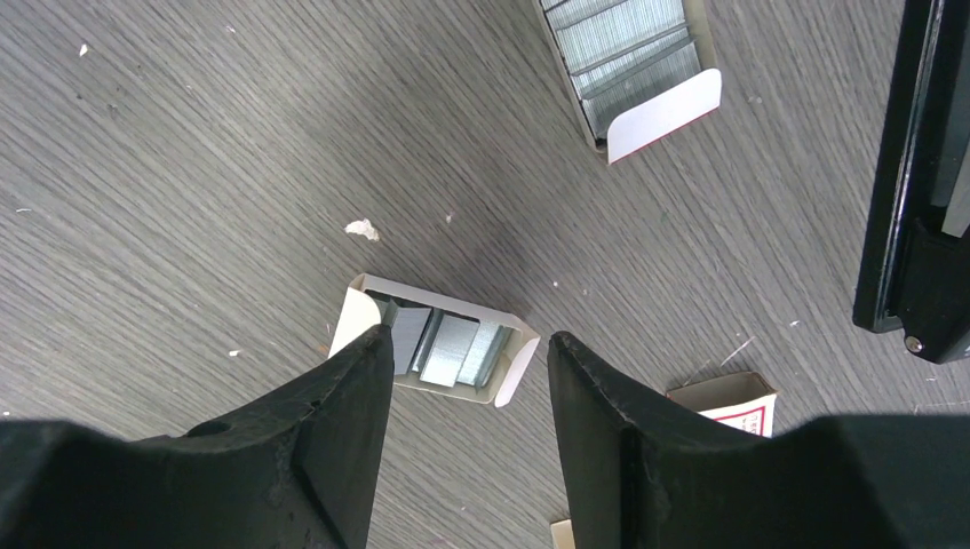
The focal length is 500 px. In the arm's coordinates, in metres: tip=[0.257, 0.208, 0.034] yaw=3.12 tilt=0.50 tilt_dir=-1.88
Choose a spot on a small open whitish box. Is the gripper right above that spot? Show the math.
Small open whitish box: pixel (509, 372)
Going straight down, the gripper lands at: (464, 323)
Offset right in the image: about 0.014 m
Offset up in the image: about -0.019 m
Image right, in the arm's axes = (cos(yaw), sin(yaw)) = (cos(3.12), sin(3.12)) = (-1.000, 0.022)
Image up, in the arm's axes = (-sin(yaw), cos(yaw)) = (-0.022, -1.000)
Move = offset right * image right + offset up * image up = 0.014 * (-1.000, 0.022) + (-0.019) * (-0.022, -1.000) = (-0.014, 0.019) m
Goal = tip + move = (0.257, 0.208) + (-0.014, 0.019) = (0.243, 0.227) m
Distance to move = sqrt((-0.014)^2 + 0.019^2) = 0.024 m
Lined up (within 0.02 m)? 0.024 >= 0.02, so no
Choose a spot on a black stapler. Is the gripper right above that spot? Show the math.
Black stapler: pixel (915, 172)
Going straight down, the gripper lands at: (464, 323)
Offset right in the image: about 0.152 m
Offset up in the image: about 0.045 m
Image right, in the arm's axes = (cos(yaw), sin(yaw)) = (cos(3.12), sin(3.12)) = (-1.000, 0.022)
Image up, in the arm's axes = (-sin(yaw), cos(yaw)) = (-0.022, -1.000)
Move = offset right * image right + offset up * image up = 0.152 * (-1.000, 0.022) + 0.045 * (-0.022, -1.000) = (-0.153, -0.042) m
Goal = tip + move = (0.257, 0.208) + (-0.153, -0.042) = (0.104, 0.166) m
Distance to move = sqrt((-0.153)^2 + (-0.042)^2) = 0.159 m
Lined up (within 0.02 m)? 0.159 >= 0.02, so no
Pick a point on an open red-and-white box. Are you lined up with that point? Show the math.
Open red-and-white box: pixel (635, 57)
Going straight down, the gripper lands at: (464, 323)
Offset right in the image: about 0.047 m
Offset up in the image: about 0.078 m
Image right, in the arm's axes = (cos(yaw), sin(yaw)) = (cos(3.12), sin(3.12)) = (-1.000, 0.022)
Image up, in the arm's axes = (-sin(yaw), cos(yaw)) = (-0.022, -1.000)
Move = offset right * image right + offset up * image up = 0.047 * (-1.000, 0.022) + 0.078 * (-0.022, -1.000) = (-0.049, -0.077) m
Goal = tip + move = (0.257, 0.208) + (-0.049, -0.077) = (0.208, 0.131) m
Distance to move = sqrt((-0.049)^2 + (-0.077)^2) = 0.091 m
Lined up (within 0.02 m)? 0.091 >= 0.02, so no
